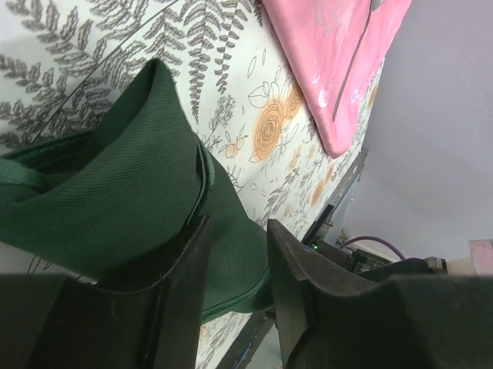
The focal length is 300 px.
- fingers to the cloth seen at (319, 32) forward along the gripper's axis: 14cm.
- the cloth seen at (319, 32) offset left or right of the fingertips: Right by 6cm.
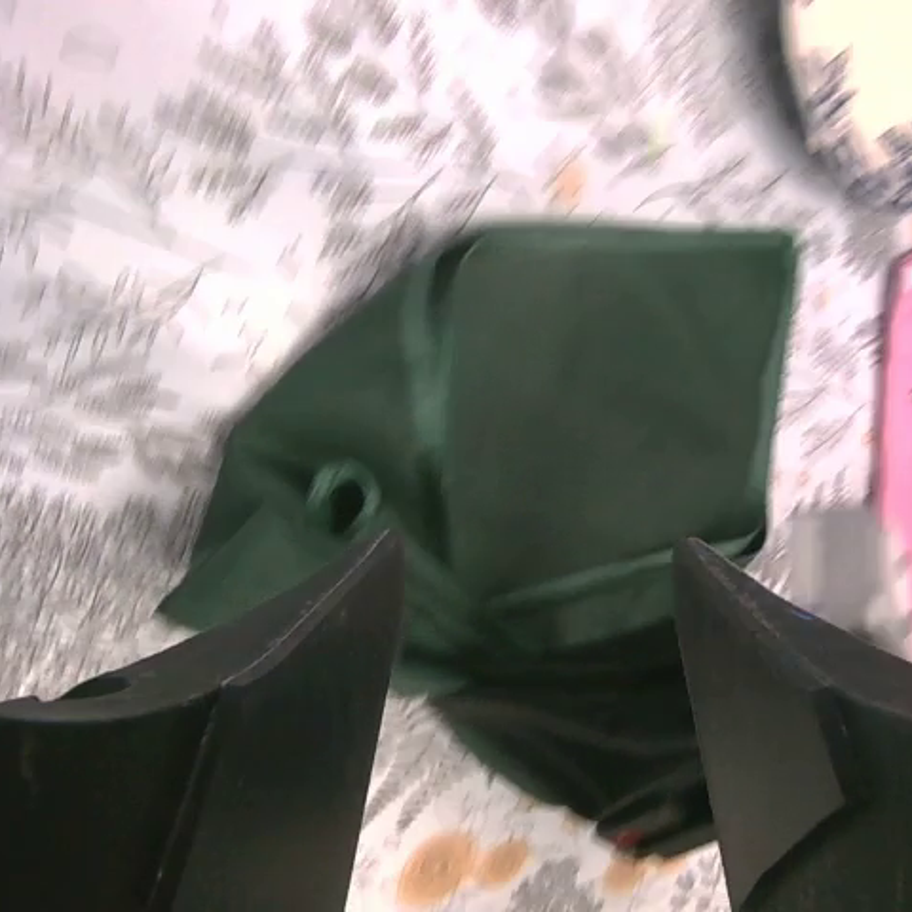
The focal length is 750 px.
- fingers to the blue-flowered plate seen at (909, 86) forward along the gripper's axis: 28cm.
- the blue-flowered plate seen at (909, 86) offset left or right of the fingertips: Right by 17cm.
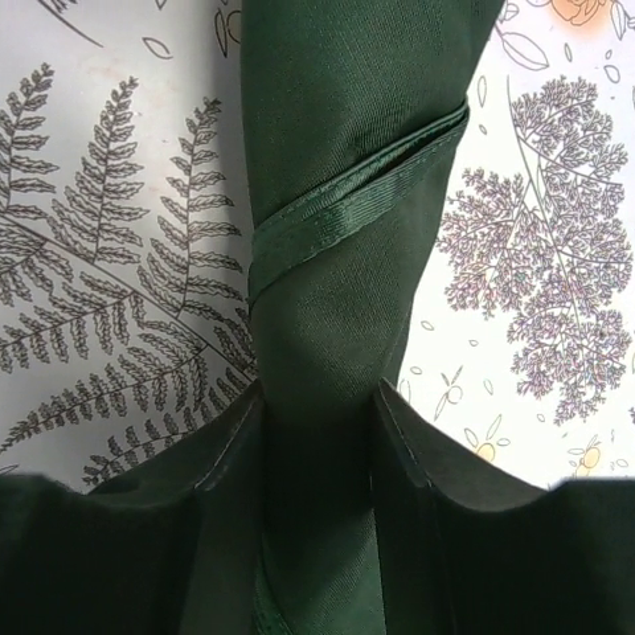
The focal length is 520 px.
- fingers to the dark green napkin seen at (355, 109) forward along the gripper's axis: 3cm.
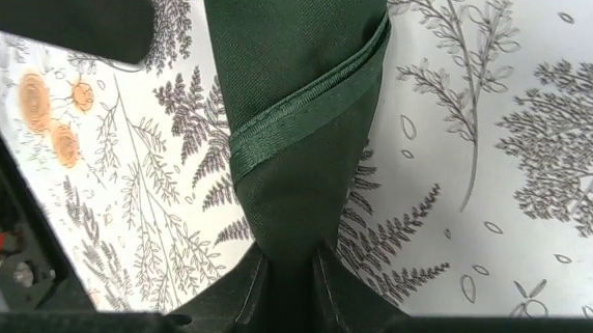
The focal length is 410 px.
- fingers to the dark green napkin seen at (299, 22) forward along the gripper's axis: 2cm.
